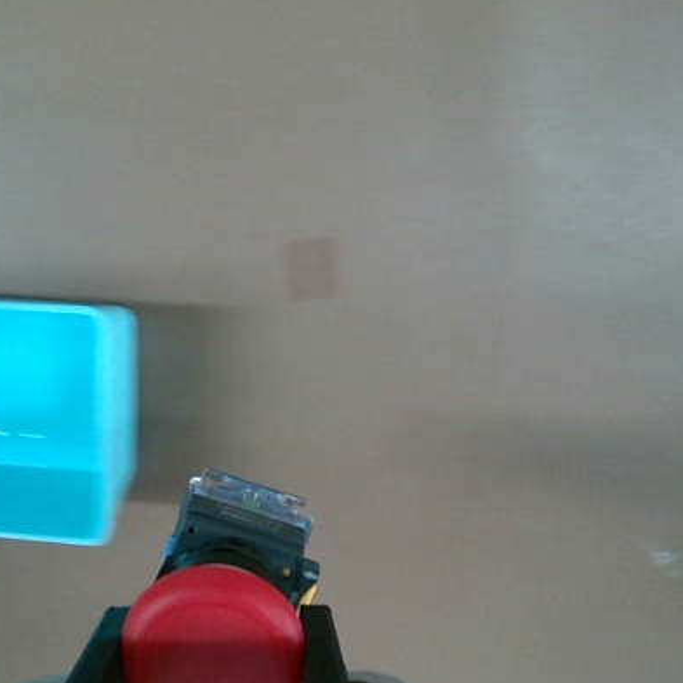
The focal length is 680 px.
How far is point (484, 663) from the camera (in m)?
0.379
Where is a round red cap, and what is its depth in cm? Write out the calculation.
Position in the image: (211, 642)
Edge pixels: (122, 654), (303, 654)
Size in pixels = 303 - 122 = 181 px
Real size ≈ 3.7 cm
Depth = focal length · real size / size in pixels = 680 · 3.7 / 181 = 13.9 cm
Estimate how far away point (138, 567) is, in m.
0.381
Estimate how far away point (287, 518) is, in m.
0.188
